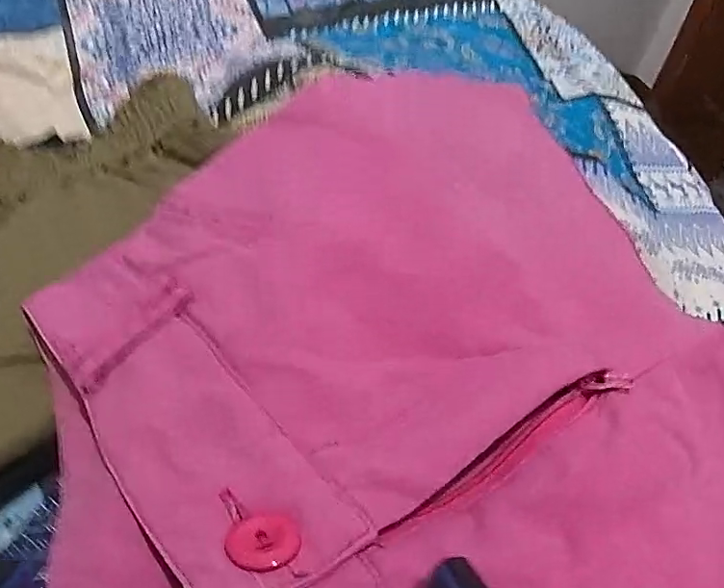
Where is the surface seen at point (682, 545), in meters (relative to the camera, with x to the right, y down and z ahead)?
(0.090, 0.060, 0.133)

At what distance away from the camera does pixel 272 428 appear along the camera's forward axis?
0.146 meters

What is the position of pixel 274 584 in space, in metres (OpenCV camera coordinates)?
(-0.017, 0.060, 0.112)

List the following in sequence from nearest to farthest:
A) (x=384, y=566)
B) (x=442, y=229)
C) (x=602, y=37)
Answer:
(x=384, y=566) → (x=442, y=229) → (x=602, y=37)

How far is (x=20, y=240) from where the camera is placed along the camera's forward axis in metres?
0.252

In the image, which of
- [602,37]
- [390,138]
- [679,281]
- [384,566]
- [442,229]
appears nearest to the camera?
[384,566]

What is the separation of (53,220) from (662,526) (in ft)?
0.913

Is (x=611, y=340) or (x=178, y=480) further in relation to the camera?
(x=611, y=340)

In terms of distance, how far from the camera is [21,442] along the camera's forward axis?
19.1 cm

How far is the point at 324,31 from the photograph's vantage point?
49.6 centimetres

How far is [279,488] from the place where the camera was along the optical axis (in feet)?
0.434

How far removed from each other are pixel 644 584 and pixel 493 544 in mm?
43

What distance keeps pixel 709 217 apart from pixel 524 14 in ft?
0.831

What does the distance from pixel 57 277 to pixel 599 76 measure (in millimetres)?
493

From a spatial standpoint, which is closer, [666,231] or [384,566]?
[384,566]

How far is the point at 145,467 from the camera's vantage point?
13.8cm

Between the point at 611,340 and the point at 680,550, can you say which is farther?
the point at 611,340

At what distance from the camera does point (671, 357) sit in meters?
0.179

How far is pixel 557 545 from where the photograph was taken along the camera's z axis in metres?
0.128

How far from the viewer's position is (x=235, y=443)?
5.62 inches

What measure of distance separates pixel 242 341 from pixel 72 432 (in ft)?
0.191

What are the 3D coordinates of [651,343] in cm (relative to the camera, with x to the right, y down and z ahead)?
(10.0, 1.2, 18.5)

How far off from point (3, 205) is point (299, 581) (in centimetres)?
25.9
